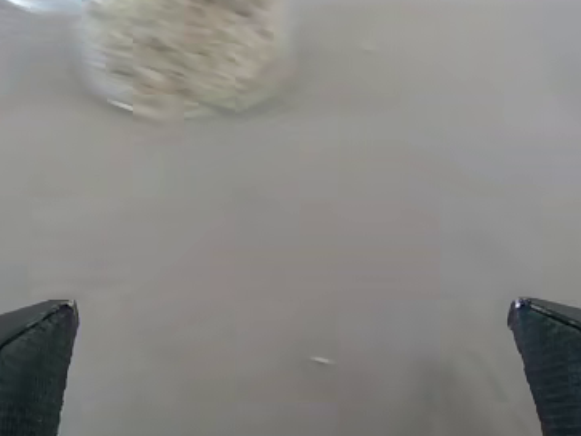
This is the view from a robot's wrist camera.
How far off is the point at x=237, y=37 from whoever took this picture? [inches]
7.6

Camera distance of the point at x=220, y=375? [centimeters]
10.9

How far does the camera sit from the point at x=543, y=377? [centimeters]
9.3

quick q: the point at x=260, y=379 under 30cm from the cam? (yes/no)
Yes.

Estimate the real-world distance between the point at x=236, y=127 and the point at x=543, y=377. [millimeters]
105

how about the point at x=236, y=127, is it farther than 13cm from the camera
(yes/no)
Yes.

